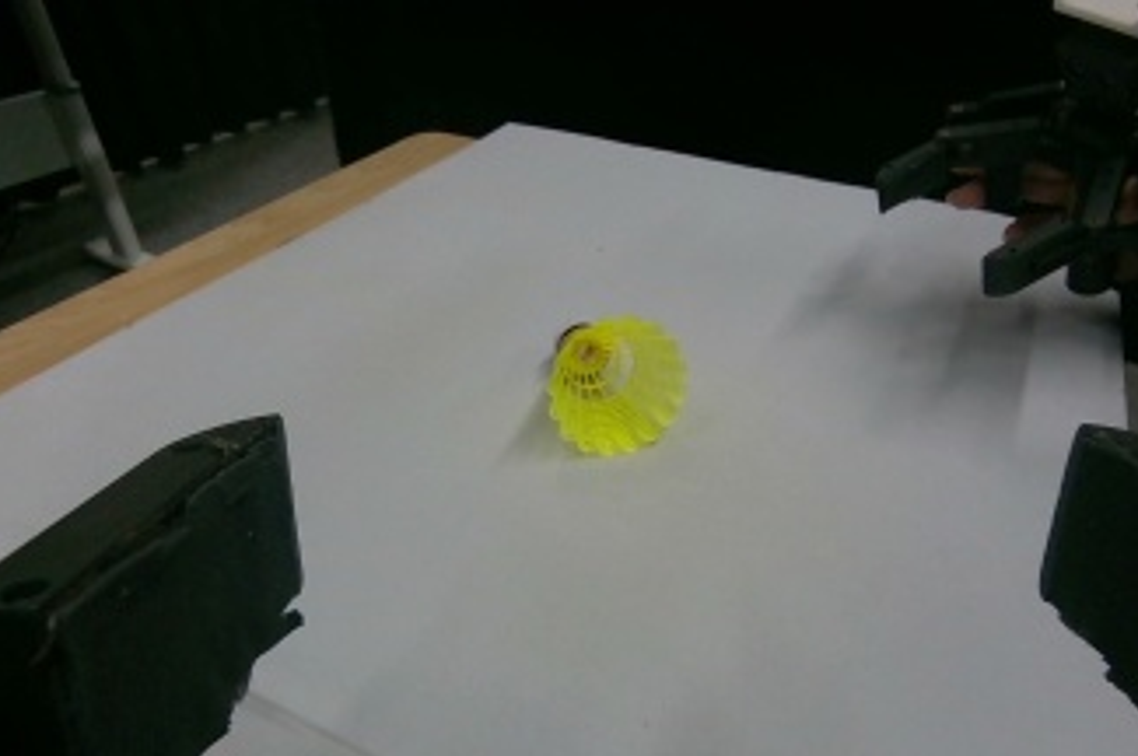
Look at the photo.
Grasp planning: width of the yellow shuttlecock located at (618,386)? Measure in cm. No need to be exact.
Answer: 6 centimeters.
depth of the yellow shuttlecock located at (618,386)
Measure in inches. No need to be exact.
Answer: 14 inches.
